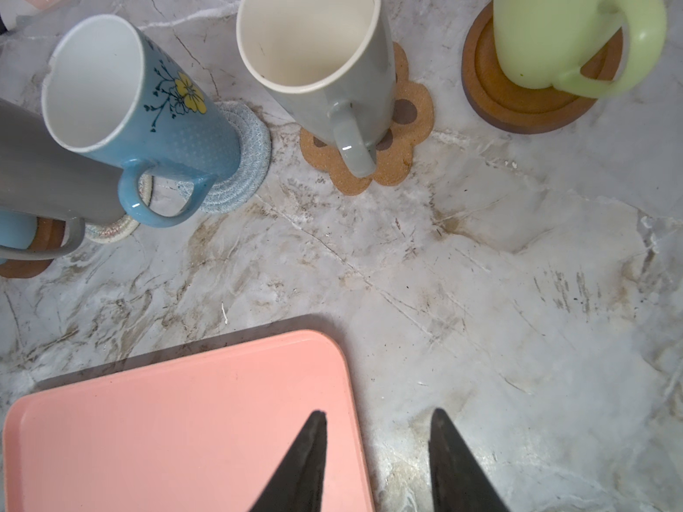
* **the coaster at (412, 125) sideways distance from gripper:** 30 millimetres to the right
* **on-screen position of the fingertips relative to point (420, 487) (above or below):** above
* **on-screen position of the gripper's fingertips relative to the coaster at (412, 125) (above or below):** below
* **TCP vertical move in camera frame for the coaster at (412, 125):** up
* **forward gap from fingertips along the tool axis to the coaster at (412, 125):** 198 millimetres
